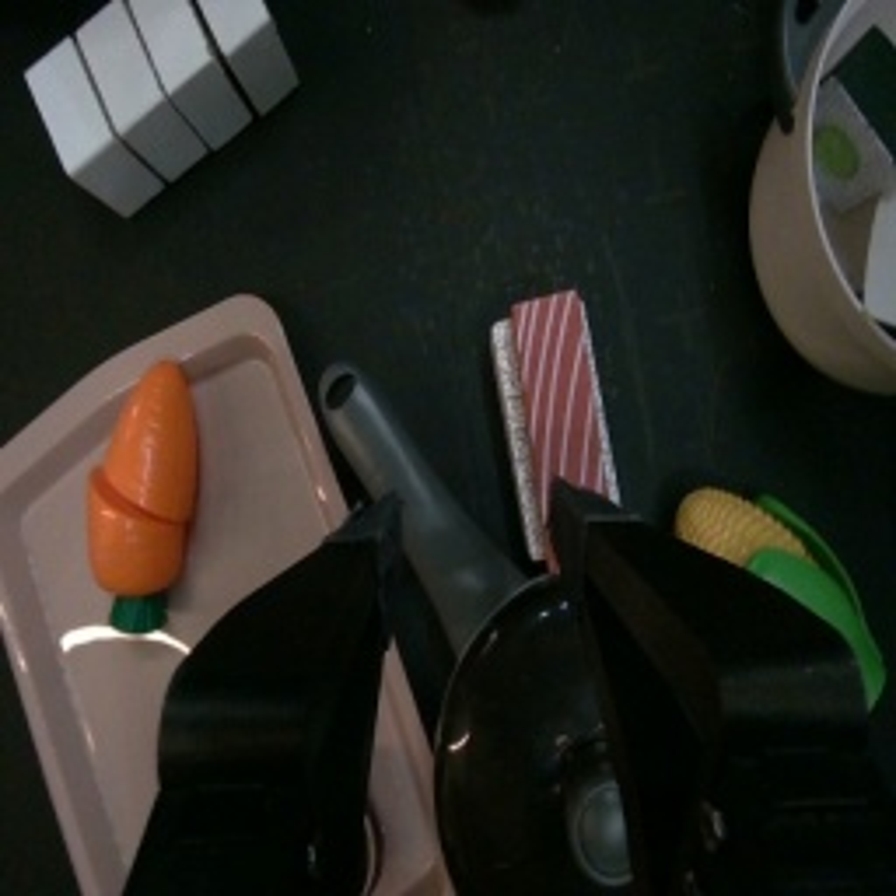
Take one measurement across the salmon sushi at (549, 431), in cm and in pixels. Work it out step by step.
Real size ≈ 3.5 cm
Edges: (509, 438), (602, 422)
Apparent size = √((602 − 509)² + (438 − 422)²) = 94 px
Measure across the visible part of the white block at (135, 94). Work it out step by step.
Real size ≈ 2.3 cm
Edges: (105, 112), (157, 83)
Apparent size = √((157 − 105)² + (112 − 83)²) = 60 px
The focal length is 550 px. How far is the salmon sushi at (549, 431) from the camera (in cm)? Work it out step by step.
Depth = focal length × real size / apparent size = 550 × 3.5 / 94 = 20.5 cm
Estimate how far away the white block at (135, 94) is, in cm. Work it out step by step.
Depth = focal length × real size / apparent size = 550 × 2.3 / 60 = 21.1 cm
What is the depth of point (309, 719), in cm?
7.1
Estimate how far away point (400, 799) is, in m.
0.224
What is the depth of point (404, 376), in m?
0.240
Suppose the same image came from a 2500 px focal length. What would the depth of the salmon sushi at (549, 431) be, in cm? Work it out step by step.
Depth = focal length × real size / apparent size = 2500 × 3.5 / 94 = 93.1 cm
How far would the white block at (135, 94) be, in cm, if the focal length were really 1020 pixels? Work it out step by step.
Depth = focal length × real size / apparent size = 1020 × 2.3 / 60 = 39.1 cm
